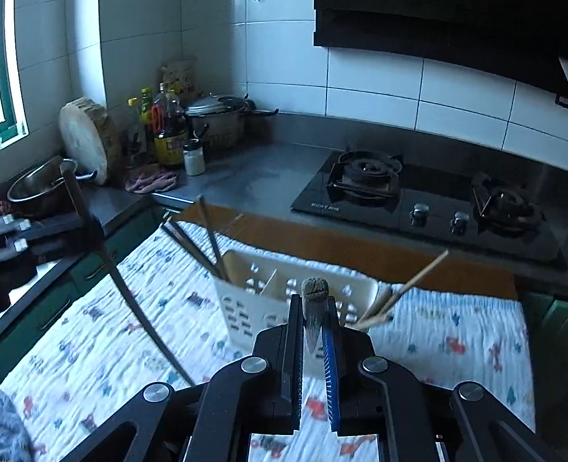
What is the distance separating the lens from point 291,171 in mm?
973

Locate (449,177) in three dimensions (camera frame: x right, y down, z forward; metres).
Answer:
(0.558, -0.182, 0.948)

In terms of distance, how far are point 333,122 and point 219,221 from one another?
60.2 cm

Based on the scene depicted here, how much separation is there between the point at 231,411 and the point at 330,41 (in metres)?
1.063

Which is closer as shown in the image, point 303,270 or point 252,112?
point 303,270

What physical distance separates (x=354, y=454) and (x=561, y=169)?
3.729 feet

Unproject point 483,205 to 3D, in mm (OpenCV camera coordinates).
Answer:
(551, -69, 742)

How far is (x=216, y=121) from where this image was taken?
41.08 inches

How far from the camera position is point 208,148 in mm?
1101

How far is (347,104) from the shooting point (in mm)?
1043

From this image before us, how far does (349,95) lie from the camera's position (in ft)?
3.364

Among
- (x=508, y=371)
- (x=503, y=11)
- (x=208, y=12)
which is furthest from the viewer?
(x=208, y=12)

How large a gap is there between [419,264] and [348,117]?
0.681 meters

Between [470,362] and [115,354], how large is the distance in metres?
0.551

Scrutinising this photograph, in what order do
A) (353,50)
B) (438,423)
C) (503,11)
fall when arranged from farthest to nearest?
1. (353,50)
2. (503,11)
3. (438,423)

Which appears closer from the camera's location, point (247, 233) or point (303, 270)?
point (303, 270)

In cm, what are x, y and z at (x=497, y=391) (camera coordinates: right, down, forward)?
(30.6, 23.8, 33.6)

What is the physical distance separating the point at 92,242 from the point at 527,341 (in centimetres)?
60.3

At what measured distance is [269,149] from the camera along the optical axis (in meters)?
1.138

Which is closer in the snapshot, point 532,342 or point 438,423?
point 438,423

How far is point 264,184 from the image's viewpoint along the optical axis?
0.909 metres

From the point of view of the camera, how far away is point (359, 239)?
0.663 m

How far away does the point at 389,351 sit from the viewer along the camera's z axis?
1.381 feet
